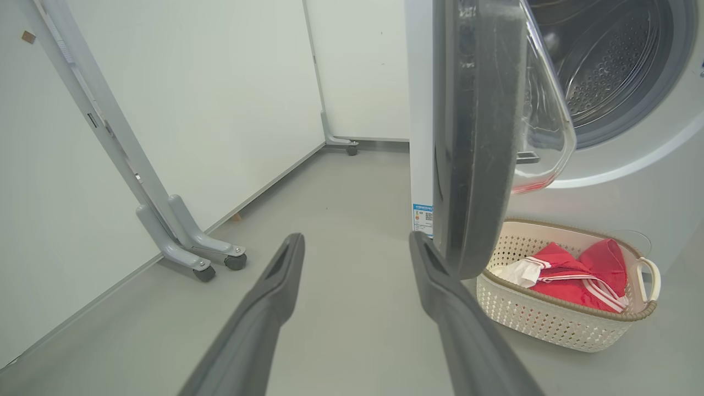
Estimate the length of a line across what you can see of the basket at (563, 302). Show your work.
Physical size ≈ 23.7 cm
Edge pixels: (552, 343), (584, 230)
Apparent size = √((584 - 552)² + (343 - 230)²) = 117 px
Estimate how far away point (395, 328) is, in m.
0.545
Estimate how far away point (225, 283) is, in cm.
64.4
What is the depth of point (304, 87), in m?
1.181
